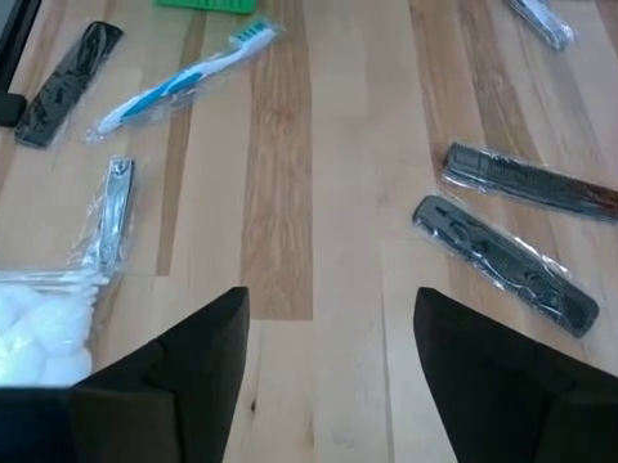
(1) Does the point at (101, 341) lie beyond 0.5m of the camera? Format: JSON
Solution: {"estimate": false}
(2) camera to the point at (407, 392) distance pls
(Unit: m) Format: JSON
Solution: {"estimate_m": 0.239}
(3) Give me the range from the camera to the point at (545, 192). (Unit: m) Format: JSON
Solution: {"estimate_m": 0.302}
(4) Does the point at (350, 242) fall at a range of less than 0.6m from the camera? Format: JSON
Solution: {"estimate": true}
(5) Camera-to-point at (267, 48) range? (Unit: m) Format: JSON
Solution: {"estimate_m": 0.342}
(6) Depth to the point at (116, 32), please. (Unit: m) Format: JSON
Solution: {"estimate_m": 0.337}
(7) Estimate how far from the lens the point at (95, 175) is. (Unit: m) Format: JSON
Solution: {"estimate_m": 0.282}
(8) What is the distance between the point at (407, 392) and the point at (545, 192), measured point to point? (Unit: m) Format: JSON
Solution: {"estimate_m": 0.175}
